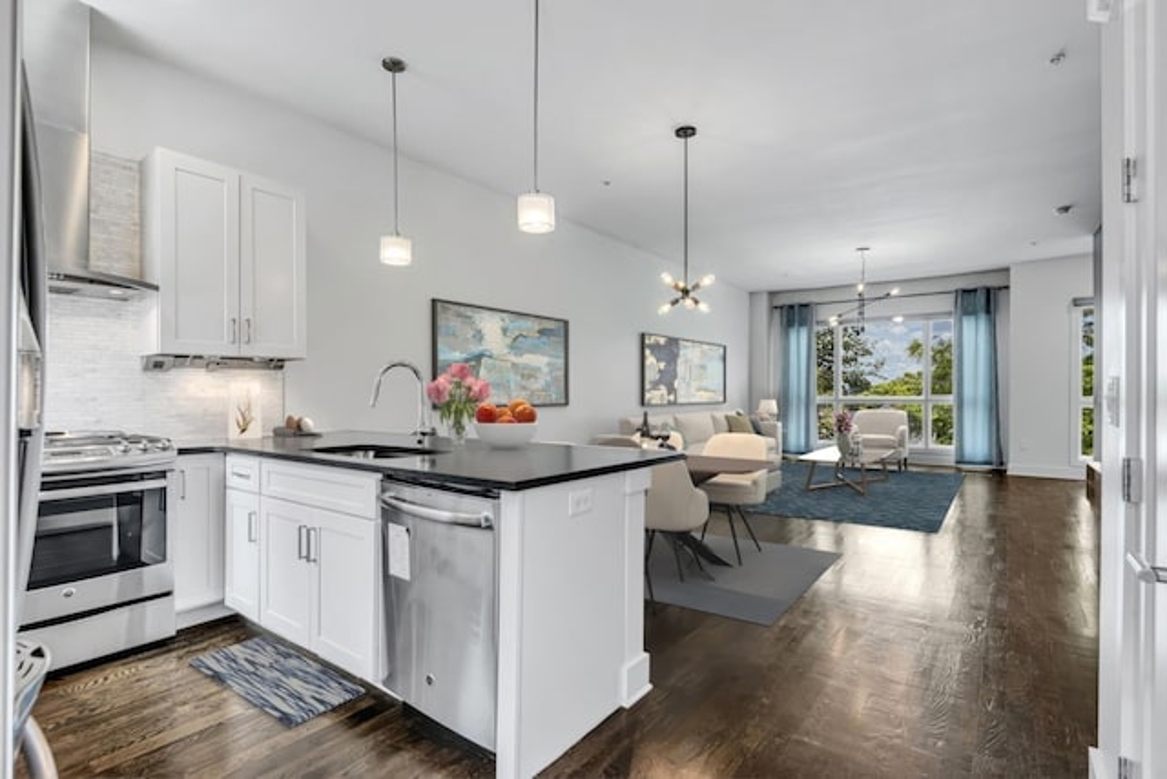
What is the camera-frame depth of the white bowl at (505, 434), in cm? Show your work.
Edges: (475, 434), (535, 434)
Real size across the line of sight ≈ 28.2 cm
Size in pixels = 535 − 475 = 60 px
Focal length ≈ 600 px
Depth = focal length × real size ÷ size in pixels = 600 × 28.2 ÷ 60 = 282.0 cm
